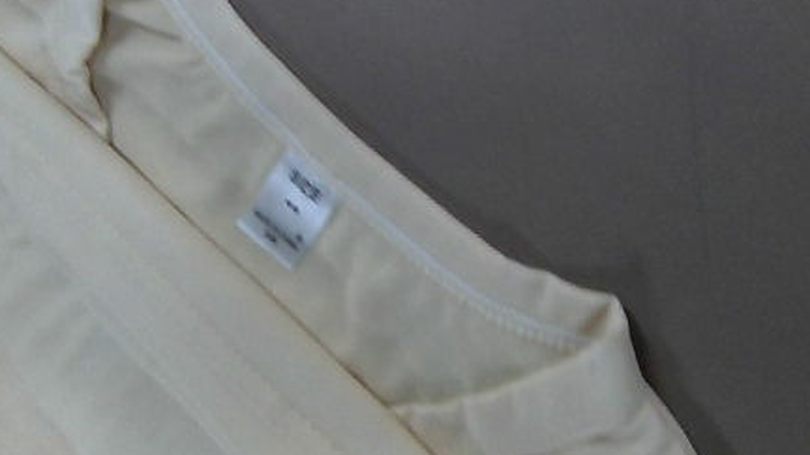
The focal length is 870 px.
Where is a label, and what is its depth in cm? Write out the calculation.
Location: (287, 208)
Edges: (262, 188), (321, 232)
Apparent size = √((321 − 262)² + (232 − 188)²) = 74 px
Real size ≈ 2.2 cm
Depth = focal length × real size / apparent size = 870 × 2.2 / 74 = 25.9 cm
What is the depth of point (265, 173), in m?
0.249
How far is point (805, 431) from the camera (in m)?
0.203
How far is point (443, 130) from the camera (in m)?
0.230
